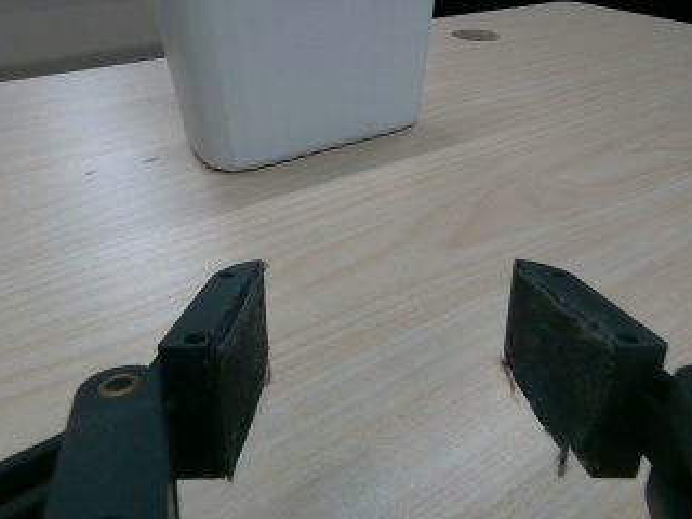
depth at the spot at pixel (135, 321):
7 inches
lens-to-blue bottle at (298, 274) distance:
Not in this picture
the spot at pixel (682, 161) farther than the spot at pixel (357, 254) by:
3 inches
